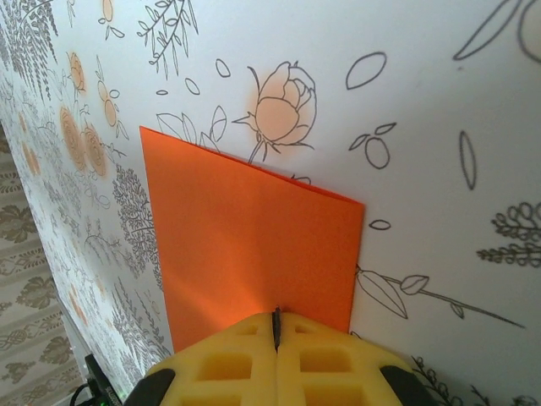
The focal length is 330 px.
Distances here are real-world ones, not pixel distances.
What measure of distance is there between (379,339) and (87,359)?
523 millimetres

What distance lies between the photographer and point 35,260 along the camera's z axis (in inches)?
23.08

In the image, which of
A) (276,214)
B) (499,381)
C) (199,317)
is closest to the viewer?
(499,381)

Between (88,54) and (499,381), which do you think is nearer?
(499,381)

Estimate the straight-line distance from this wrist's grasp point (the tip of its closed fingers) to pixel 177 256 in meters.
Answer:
0.060

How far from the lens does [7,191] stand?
0.532 meters

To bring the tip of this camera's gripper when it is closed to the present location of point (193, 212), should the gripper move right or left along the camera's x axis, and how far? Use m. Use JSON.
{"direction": "left", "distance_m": 0.029}

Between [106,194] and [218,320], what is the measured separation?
0.108 metres

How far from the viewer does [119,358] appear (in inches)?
12.28

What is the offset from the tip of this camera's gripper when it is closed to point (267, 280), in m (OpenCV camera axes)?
(-0.003, -0.014, 0.000)

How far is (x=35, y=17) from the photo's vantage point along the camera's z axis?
0.186 meters

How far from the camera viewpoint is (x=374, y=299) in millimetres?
68

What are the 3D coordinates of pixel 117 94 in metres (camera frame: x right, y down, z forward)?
(-0.063, -0.044, 0.133)

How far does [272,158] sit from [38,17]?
191mm

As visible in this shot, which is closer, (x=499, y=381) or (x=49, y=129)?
(x=499, y=381)

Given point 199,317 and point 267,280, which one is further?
point 199,317

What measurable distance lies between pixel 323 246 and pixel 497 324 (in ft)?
0.113

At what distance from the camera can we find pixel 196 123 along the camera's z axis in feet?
0.318

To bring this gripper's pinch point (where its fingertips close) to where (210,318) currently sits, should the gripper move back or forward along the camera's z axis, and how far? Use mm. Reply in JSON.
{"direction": "forward", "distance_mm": 35}

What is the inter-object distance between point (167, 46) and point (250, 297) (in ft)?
0.260

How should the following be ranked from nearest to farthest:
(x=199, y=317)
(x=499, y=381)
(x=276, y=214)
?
(x=499, y=381)
(x=276, y=214)
(x=199, y=317)

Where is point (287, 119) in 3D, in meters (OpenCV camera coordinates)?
(0.003, -0.018, 0.071)

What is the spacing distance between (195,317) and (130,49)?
0.349 feet

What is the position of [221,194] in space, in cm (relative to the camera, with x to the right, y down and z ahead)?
(-1.5, -0.3, 9.8)

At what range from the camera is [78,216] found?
0.259 m

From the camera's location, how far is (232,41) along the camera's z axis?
76mm

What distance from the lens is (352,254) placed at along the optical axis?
0.225 ft
